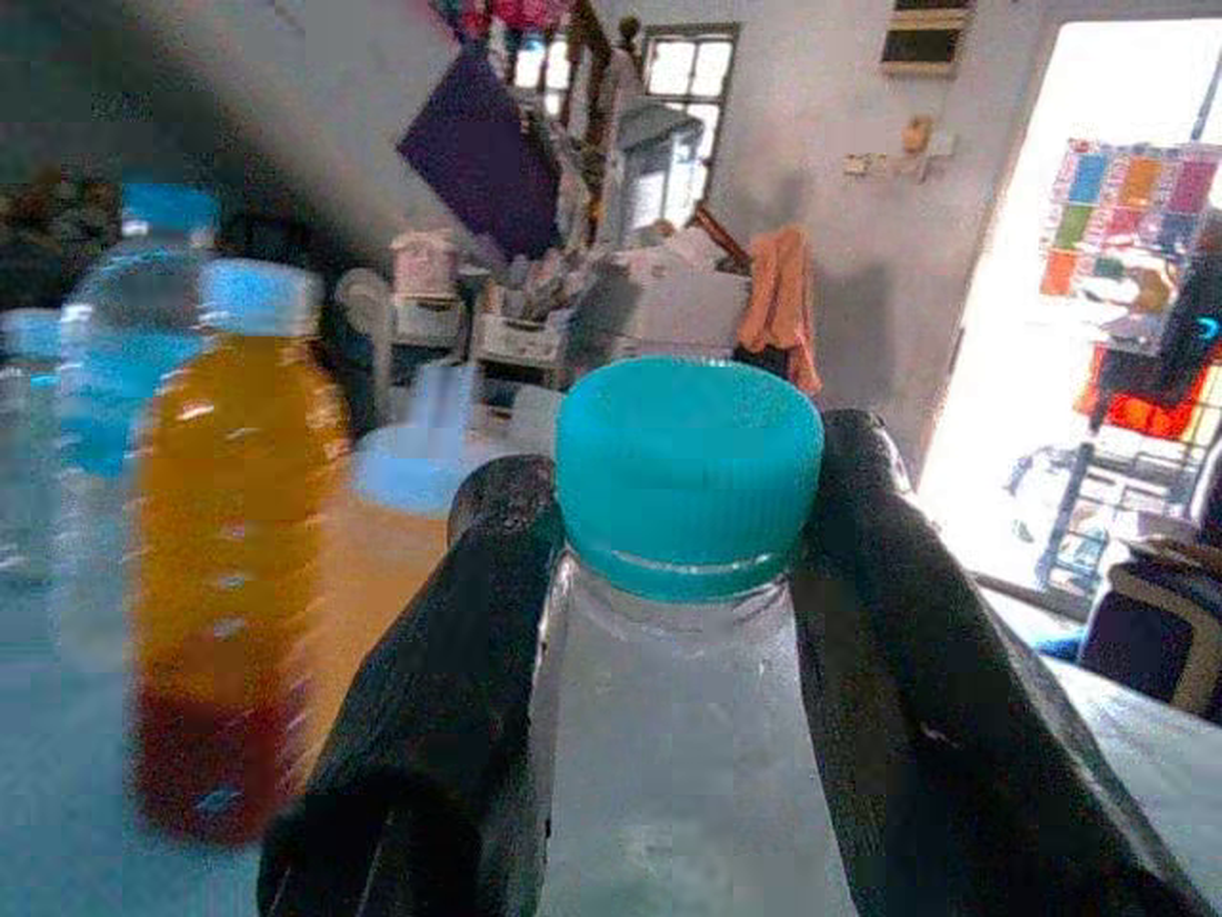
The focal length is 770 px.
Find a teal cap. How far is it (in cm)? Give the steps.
Location: (690, 459)
Opposite edges: (558, 479), (818, 479)
Size in the image = 818 - 558 = 260 px
Physical size: about 2.8 cm
Distance from the camera = focal length * physical size / size in the image = 770 * 2.8 / 260 = 8.3 cm
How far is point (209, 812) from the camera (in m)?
0.245
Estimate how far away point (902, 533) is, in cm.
7.2
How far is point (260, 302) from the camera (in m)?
0.223
